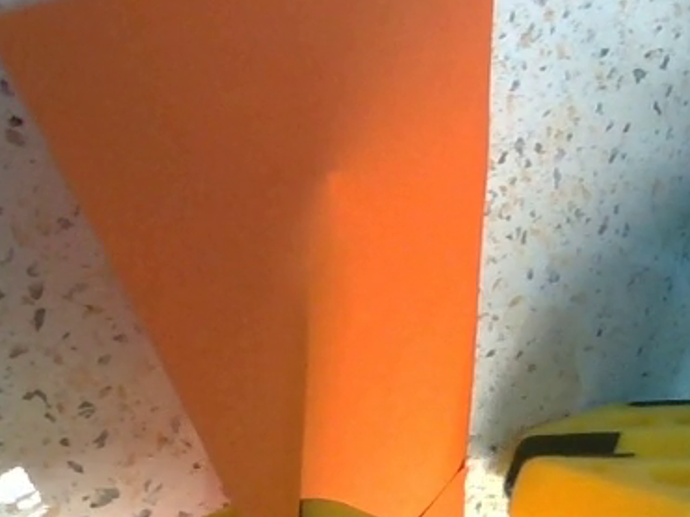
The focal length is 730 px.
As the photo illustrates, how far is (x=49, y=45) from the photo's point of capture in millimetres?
83

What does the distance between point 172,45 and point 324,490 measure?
7.8 centimetres

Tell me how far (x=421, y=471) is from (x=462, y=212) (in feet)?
0.17

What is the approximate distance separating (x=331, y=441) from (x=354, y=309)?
0.02 metres

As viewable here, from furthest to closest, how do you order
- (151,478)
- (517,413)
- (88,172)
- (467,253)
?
(517,413), (467,253), (151,478), (88,172)

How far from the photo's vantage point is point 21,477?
0.321ft

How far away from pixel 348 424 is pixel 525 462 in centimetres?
4.9

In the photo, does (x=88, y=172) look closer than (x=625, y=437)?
Yes

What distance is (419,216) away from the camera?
0.421 ft

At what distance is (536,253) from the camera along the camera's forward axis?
6.25 inches

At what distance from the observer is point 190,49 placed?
90mm

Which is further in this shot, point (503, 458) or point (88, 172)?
point (503, 458)

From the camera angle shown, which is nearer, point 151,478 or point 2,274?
point 2,274

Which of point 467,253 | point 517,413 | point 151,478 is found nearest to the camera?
point 151,478

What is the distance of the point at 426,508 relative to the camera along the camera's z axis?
15.1cm

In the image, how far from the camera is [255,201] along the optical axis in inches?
3.81

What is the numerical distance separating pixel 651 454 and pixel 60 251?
126 millimetres

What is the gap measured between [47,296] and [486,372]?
0.10 metres

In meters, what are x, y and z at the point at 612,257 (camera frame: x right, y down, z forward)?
(0.063, 0.000, 0.178)

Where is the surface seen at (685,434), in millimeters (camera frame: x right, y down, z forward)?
(72, 38, 160)

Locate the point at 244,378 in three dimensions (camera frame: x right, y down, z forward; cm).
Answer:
(-1.1, 1.3, 7.9)

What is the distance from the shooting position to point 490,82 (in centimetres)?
13.6

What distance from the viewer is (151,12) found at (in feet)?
0.28
